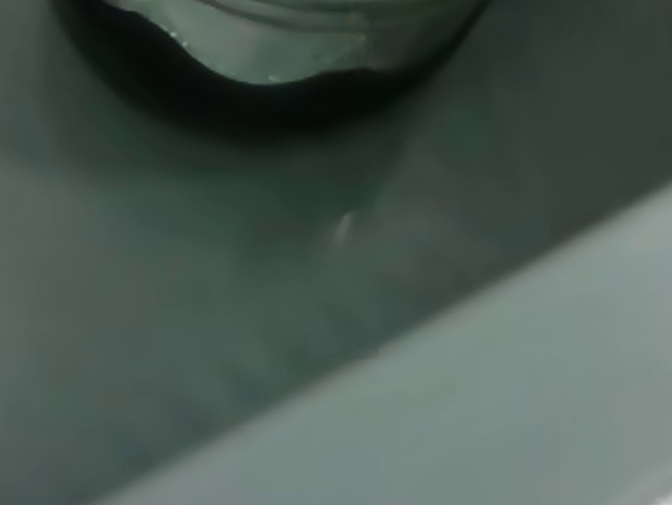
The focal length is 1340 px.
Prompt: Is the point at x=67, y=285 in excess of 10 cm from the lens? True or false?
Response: true

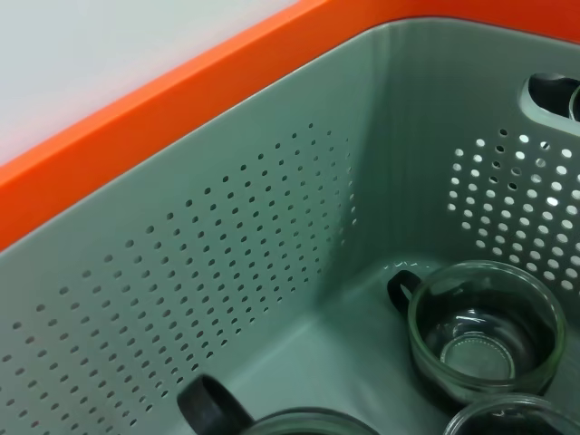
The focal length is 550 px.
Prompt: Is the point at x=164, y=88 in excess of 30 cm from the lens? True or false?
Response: false

